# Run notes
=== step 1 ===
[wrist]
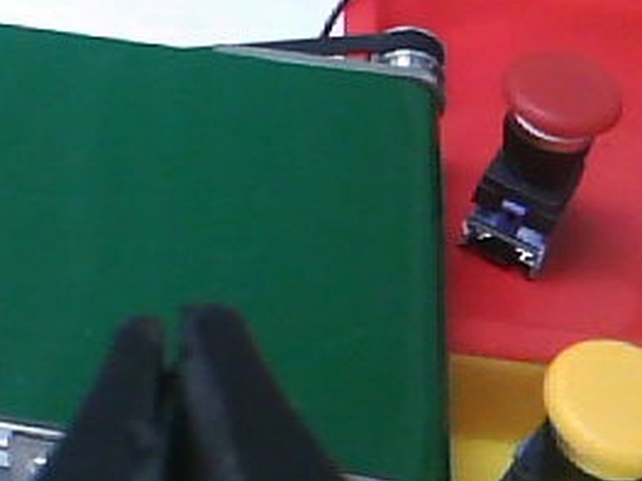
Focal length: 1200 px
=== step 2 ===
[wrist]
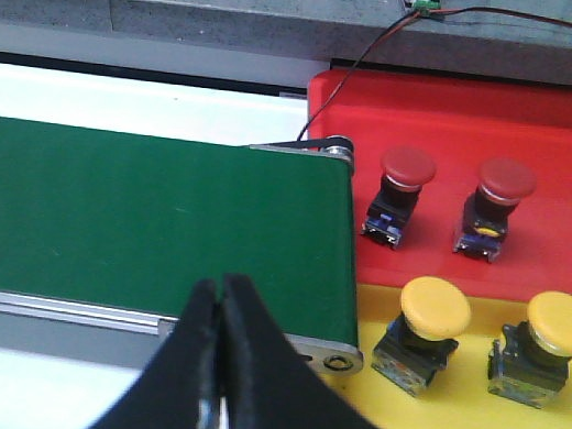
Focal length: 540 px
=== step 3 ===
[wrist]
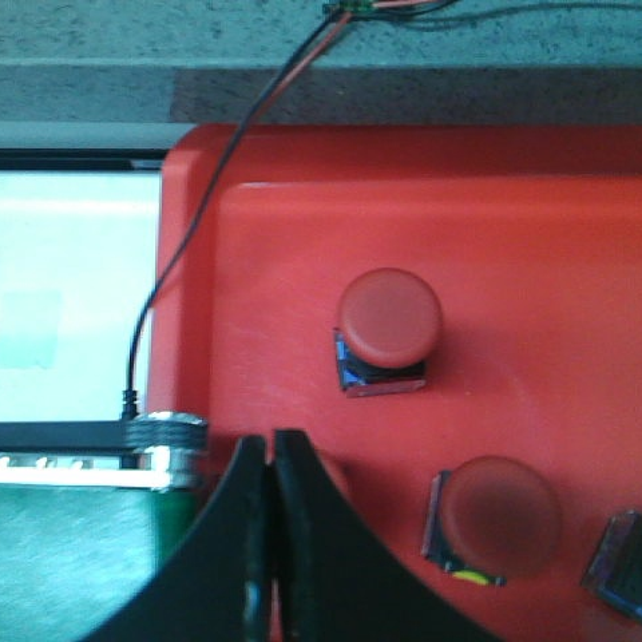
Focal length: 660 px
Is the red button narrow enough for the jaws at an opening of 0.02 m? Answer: no
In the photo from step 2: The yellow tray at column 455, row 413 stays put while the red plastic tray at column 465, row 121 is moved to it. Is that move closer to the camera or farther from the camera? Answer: closer
